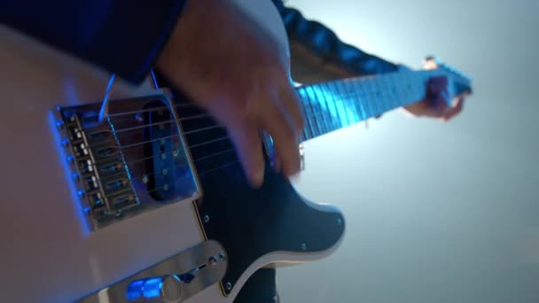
[request] Going by depth from the camera, is the spot at x=96, y=91 the nearer one relative to the black pickguard at x=246, y=204?
[reply] yes
[request] Going by depth from the camera, is the guitar neck at x=357, y=99 the nearer one relative to the spot at x=199, y=163?
[reply] no
[request] Estimate, in the real 3D scene, the distance from the guitar bridge at x=127, y=159 to the black pickguard at x=246, y=204. Round it.
[reply] That's roughly 0.11 m.
[request] How distant is the guitar neck at x=357, y=99 from the spot at x=199, y=163? Round it.
[reply] The distance is about 0.25 m.
[request] What's the camera depth reading for the guitar bridge at x=127, y=159? Round it.
[reply] I'd say 0.27 m.
